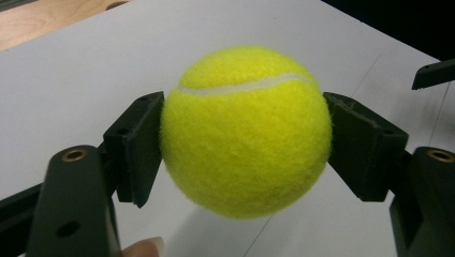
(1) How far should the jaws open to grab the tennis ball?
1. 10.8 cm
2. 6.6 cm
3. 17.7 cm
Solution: 2
